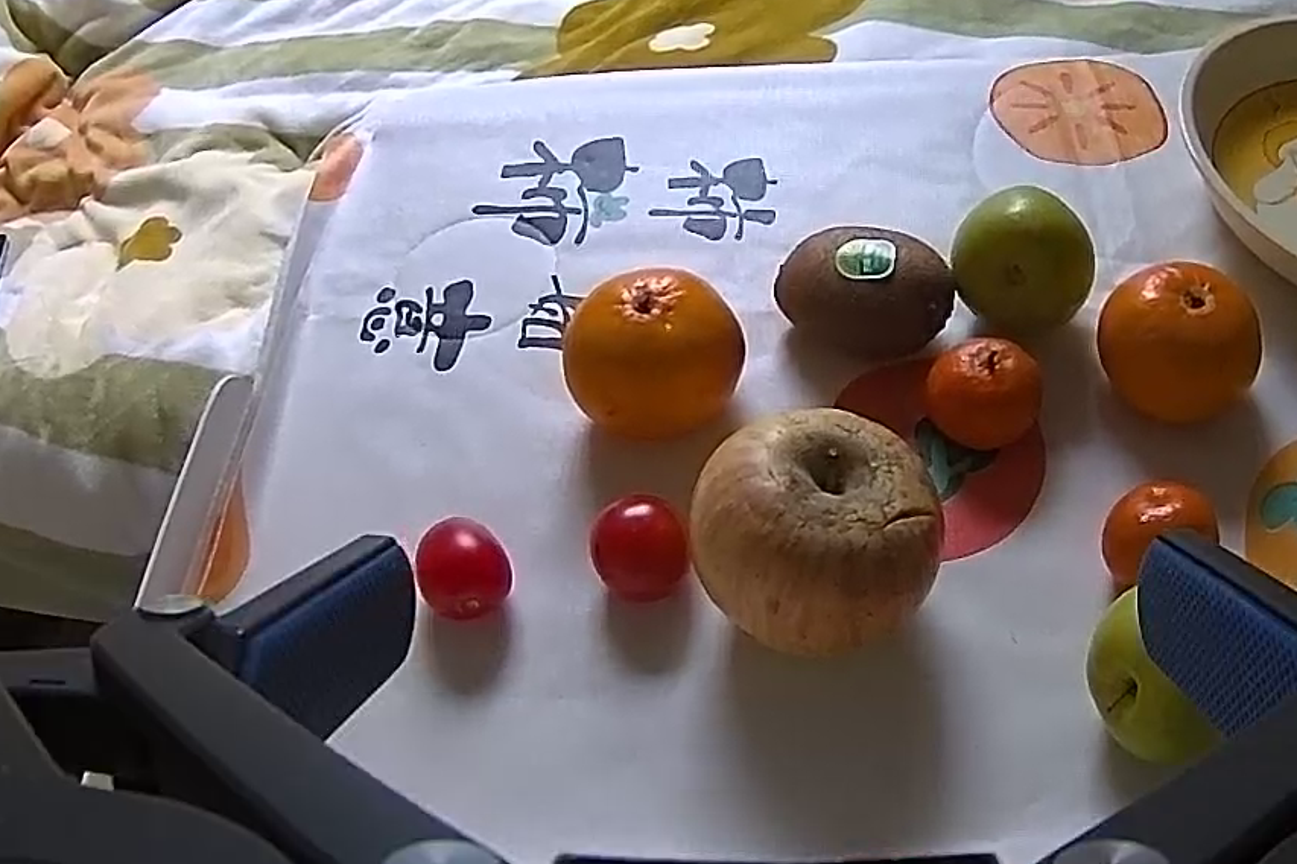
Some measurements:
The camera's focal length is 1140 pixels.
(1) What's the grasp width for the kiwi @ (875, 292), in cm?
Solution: 6.2 cm.
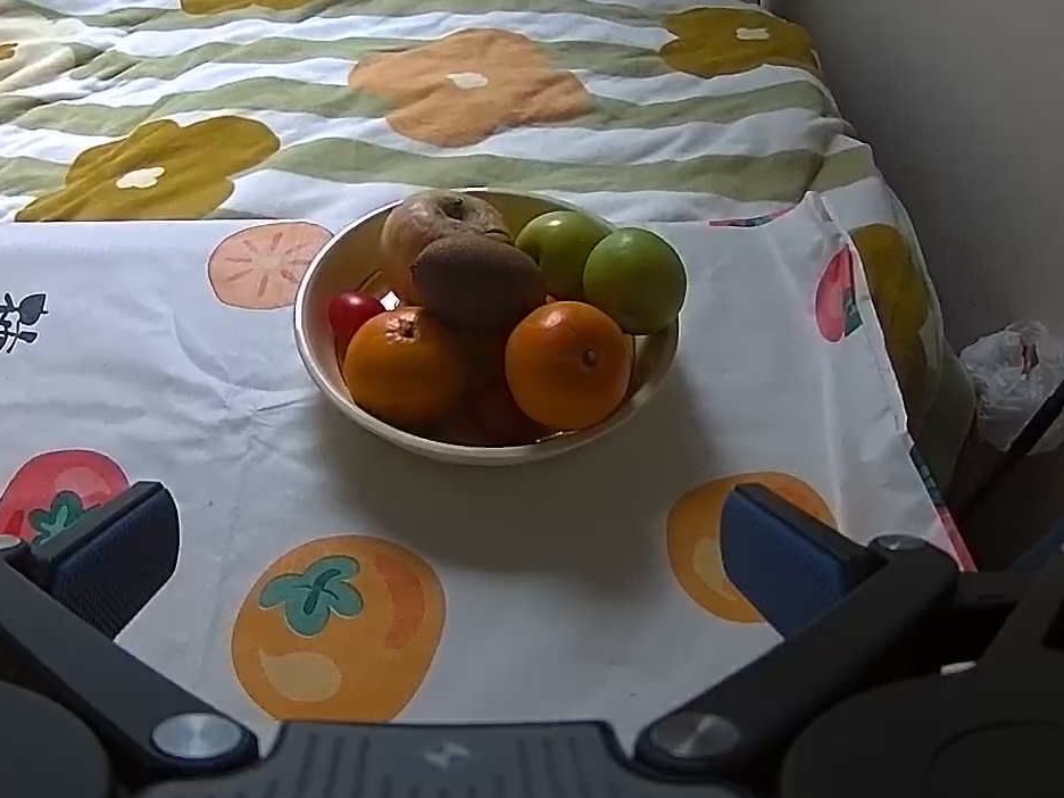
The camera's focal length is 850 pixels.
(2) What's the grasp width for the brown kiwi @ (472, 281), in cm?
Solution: 6.2 cm.
